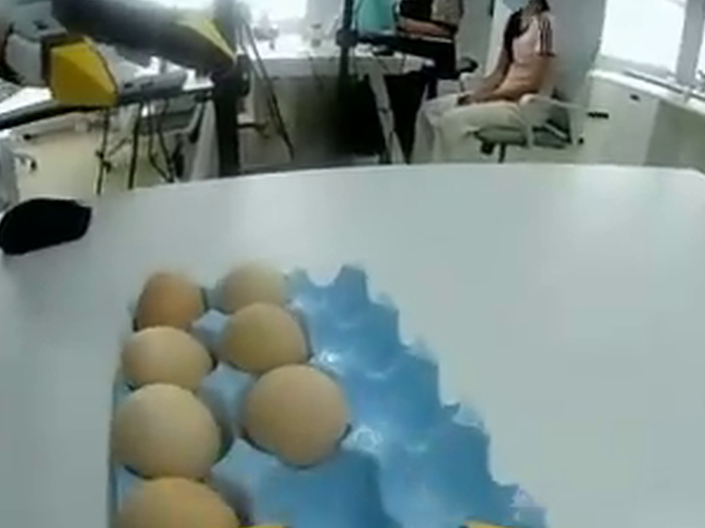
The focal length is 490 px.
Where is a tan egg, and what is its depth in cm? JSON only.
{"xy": [292, 409], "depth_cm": 17.4}
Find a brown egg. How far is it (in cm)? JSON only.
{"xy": [168, 515], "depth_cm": 12.8}
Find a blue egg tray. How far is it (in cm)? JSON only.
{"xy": [377, 515], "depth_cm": 16.1}
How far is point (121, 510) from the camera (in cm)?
13.2
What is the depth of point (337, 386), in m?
0.191
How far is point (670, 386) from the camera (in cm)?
27.1
